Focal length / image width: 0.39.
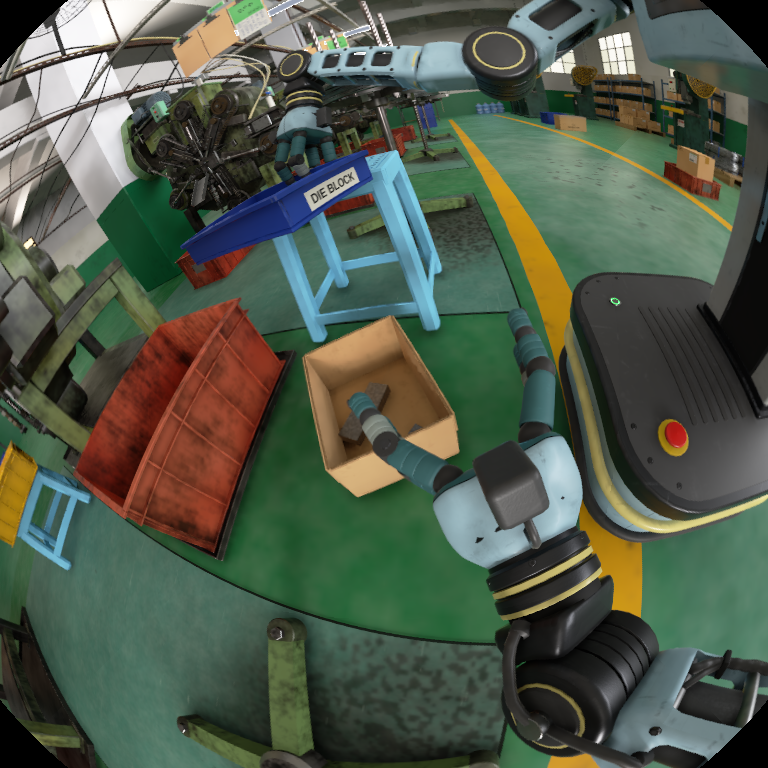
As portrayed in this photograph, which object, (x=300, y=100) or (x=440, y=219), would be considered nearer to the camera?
(x=300, y=100)

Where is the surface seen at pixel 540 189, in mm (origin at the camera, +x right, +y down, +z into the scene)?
(899, -1117, 1304)

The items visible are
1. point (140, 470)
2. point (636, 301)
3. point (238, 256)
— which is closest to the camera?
point (636, 301)

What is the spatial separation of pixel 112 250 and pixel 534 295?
24.348ft

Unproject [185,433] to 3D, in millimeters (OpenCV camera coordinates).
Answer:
(-418, 104, 530)

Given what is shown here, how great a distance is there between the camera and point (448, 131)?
162.73 inches

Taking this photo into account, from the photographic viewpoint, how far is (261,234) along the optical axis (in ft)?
0.915

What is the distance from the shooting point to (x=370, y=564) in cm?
47.3

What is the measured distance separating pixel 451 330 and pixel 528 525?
0.737m

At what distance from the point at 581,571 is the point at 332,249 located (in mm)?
1008

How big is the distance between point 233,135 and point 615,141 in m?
4.742

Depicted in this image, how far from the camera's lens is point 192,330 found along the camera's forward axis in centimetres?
80.1

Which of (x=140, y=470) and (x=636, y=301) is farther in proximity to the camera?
(x=140, y=470)

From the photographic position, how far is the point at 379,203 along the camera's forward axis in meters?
0.547

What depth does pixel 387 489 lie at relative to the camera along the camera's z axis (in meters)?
0.559

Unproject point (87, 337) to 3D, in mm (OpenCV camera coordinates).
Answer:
(-1756, -275, 1138)

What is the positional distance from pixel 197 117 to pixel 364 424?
2487 mm

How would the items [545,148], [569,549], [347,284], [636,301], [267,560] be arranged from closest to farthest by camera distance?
[569,549] < [636,301] < [267,560] < [347,284] < [545,148]

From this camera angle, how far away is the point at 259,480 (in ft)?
2.134

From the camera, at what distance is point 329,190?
0.283m

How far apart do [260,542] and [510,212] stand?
1562 millimetres

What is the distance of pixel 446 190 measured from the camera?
1555 millimetres

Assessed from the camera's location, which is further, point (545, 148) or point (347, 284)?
point (545, 148)
